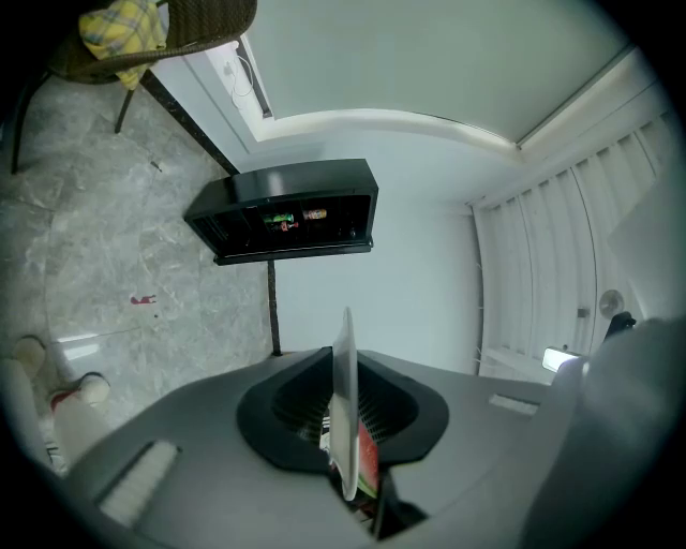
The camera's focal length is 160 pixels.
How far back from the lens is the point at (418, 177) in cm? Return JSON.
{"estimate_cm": 130.2}
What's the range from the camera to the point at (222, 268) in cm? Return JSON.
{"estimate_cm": 102.2}
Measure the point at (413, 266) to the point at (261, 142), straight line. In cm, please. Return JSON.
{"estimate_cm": 183.0}
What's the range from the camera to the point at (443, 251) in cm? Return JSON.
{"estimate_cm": 181.2}
